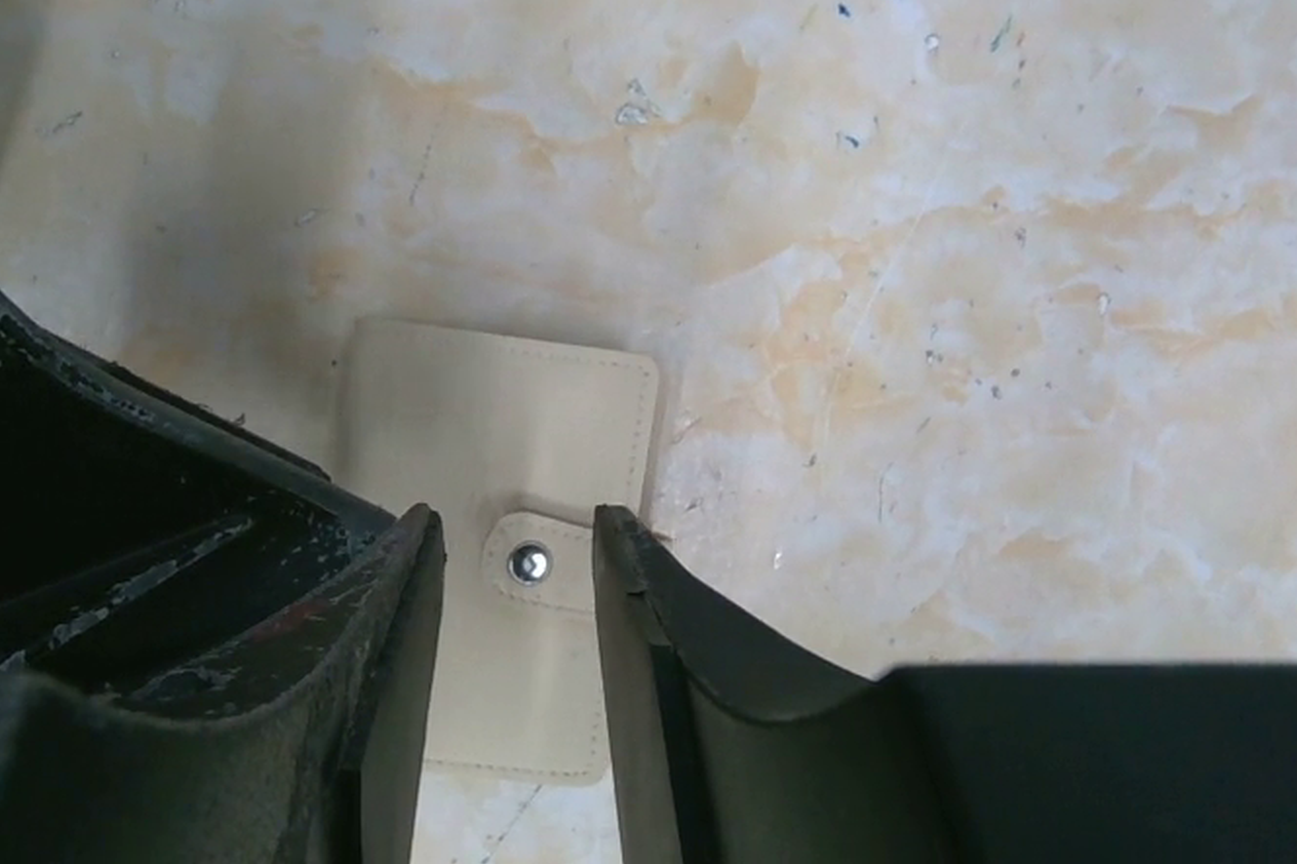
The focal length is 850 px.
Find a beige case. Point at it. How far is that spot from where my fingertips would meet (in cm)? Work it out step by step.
Where the fingertips would meet: at (520, 520), depth ≈ 14.9 cm
Beige case: at (492, 422), depth ≈ 21.4 cm
Ahead = object depth - fingertip depth = 21.4 - 14.9 = 6.5 cm
Right of the fingertips ≈ -0.9 cm
Down from the fingertips ≈ -1.6 cm
Straight-line distance = sqrt(ahead^2 + right^2 + down^2) = sqrt(6.5^2 + (-0.9)^2 + (-1.6)^2) = 6.8 cm
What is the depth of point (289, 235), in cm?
20.9
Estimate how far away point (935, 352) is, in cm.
22.5
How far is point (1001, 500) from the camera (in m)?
0.23
